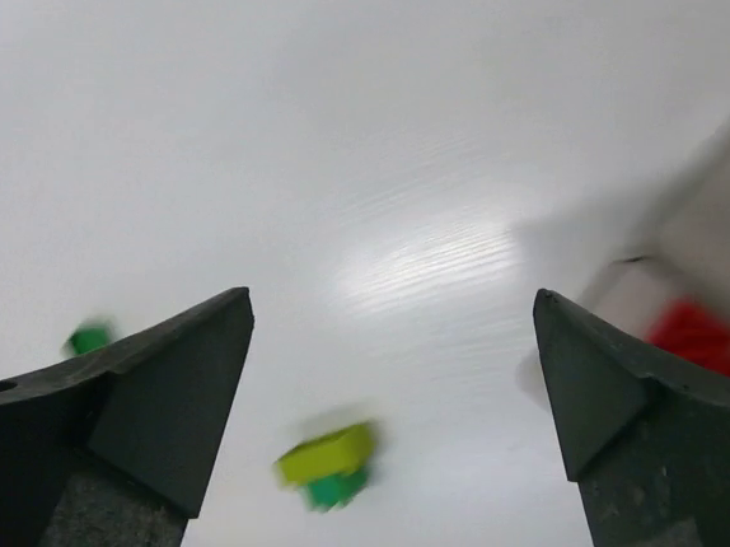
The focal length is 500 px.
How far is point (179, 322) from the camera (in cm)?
11.3
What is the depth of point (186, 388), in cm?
10.8
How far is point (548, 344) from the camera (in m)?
0.136
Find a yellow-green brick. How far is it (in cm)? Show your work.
Position in the image: (326, 454)
Endpoints: (282, 474), (374, 441)
Span in pixels = sqrt((374 - 282)^2 + (474 - 441)^2) = 98 px
Physical span: about 6.6 cm
Distance from the camera = focal length * physical span / span in pixels = 500 * 6.6 / 98 = 33.7 cm
